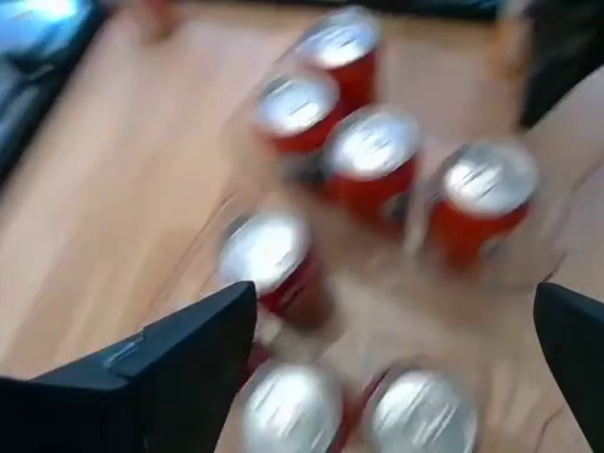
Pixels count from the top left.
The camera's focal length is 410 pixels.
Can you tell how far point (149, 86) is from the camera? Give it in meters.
0.496
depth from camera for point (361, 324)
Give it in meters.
0.338
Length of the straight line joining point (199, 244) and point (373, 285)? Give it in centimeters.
16.9
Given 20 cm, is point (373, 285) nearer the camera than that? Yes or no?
no
